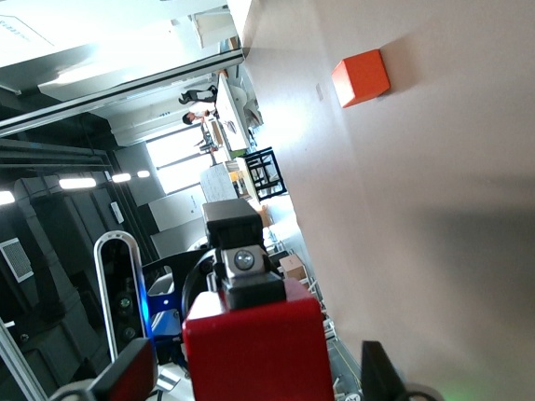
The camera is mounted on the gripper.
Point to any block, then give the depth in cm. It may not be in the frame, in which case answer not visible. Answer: x=259, y=376, 15.0 centimetres
